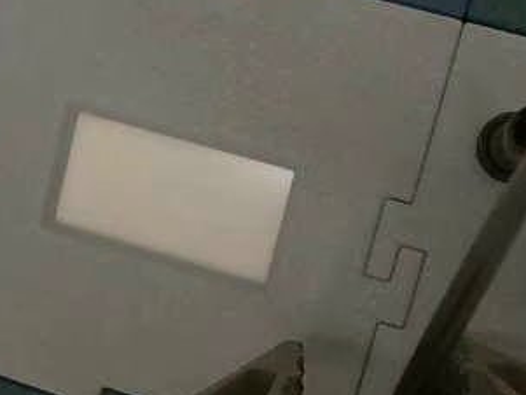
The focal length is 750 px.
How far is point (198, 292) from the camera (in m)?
0.154
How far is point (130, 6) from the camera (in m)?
0.151
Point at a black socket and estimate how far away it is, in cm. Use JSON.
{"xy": [502, 145], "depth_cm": 14.0}
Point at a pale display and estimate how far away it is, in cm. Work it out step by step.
Pixel: (170, 200)
Edge pixels: (64, 168), (281, 228)
Apparent size = sqrt((281 - 64)**2 + (228 - 168)**2) = 225 px
True size ~ 4.8 cm
Depth = focal length * true size / apparent size = 750 * 4.8 / 225 = 16.0 cm
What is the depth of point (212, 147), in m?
0.151
